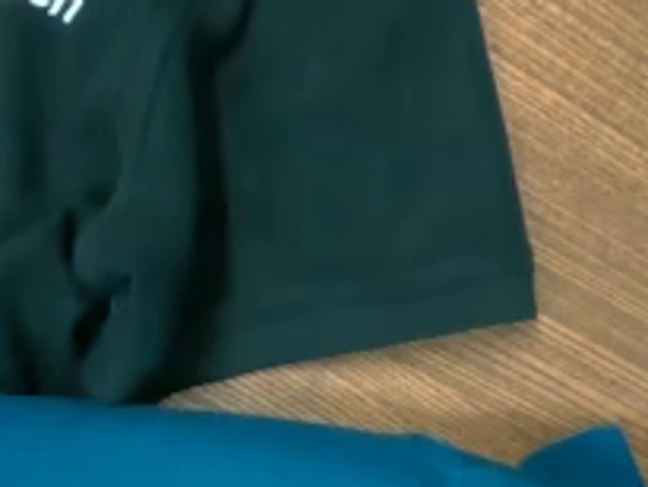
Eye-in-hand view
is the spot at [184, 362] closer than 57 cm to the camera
Yes.
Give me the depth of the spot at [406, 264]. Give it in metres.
That's 0.31 m.
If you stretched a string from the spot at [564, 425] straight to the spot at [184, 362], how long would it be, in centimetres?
It's about 12 cm.
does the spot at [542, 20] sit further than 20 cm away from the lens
Yes.
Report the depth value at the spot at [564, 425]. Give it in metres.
The camera is 0.32 m from the spot at [564, 425].
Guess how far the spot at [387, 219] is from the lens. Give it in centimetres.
It's 31 cm away.
